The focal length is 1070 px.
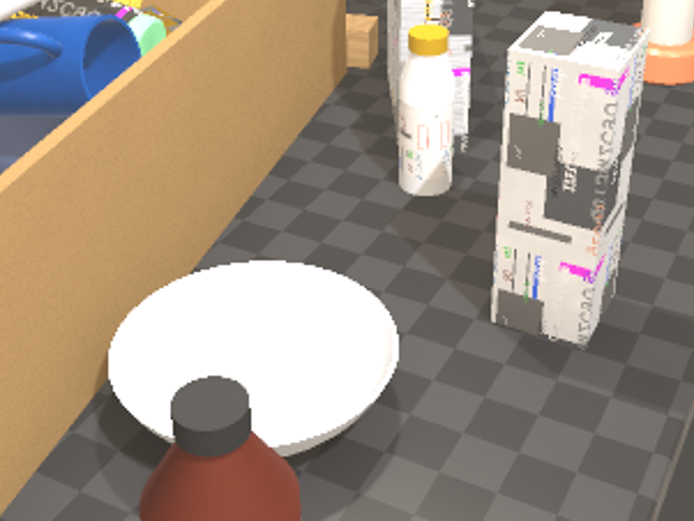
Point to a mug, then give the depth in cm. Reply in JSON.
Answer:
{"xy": [44, 63], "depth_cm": 69.7}

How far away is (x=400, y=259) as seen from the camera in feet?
2.521

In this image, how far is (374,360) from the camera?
638mm

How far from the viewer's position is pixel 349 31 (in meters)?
1.017

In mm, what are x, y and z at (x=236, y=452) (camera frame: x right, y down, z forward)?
(-42, 72, 410)

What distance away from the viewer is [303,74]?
2.986ft

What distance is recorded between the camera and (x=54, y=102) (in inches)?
27.97

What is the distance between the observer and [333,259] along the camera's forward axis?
770 millimetres

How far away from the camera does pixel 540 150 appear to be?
621mm

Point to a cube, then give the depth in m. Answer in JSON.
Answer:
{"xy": [360, 40], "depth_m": 1.020}

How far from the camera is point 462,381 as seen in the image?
0.661m

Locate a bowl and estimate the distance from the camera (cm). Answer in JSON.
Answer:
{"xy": [263, 342], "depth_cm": 68.4}

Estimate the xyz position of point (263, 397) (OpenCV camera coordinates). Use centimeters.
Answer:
(-4.9, 8.1, 64.6)
